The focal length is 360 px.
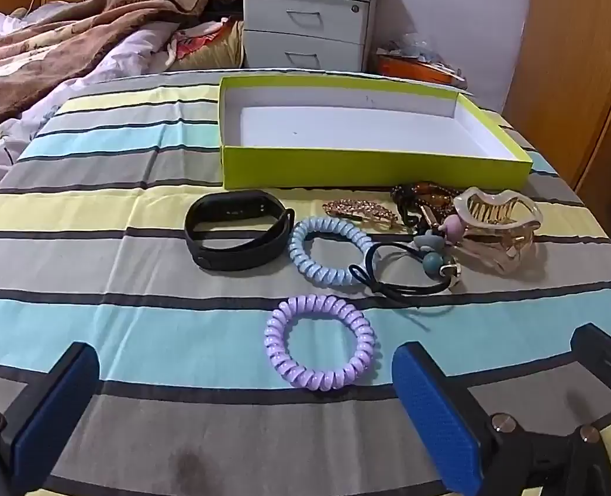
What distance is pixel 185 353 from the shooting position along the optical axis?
0.523 ft

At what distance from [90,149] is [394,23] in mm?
1388

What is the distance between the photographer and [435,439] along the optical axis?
0.279 feet

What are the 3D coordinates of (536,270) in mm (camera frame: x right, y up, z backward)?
(175, -17, -230)

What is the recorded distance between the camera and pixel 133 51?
64.4cm

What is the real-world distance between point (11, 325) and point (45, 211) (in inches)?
3.98

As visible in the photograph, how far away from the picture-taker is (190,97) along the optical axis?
0.357 meters

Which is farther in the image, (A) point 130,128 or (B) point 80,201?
(A) point 130,128

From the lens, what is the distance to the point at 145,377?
0.481ft

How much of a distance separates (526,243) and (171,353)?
9.32 inches

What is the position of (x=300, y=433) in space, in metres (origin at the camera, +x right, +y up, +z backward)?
(0.001, -0.079, -0.140)

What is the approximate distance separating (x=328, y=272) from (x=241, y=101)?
0.231 metres

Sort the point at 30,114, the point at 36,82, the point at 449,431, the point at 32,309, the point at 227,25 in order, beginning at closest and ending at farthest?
the point at 449,431, the point at 32,309, the point at 30,114, the point at 36,82, the point at 227,25

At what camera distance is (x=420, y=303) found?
0.651 ft

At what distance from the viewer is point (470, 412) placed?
0.080 metres

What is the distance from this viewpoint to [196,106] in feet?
1.128

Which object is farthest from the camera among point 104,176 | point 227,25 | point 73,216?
point 227,25

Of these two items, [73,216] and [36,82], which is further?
[36,82]

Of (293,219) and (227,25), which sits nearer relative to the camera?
(293,219)

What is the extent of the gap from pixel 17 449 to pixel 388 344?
0.538ft

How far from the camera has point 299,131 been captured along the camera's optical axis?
1.030 ft

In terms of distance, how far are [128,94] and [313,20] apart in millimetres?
791

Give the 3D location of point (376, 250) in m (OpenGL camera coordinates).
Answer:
(0.044, -0.002, -0.219)
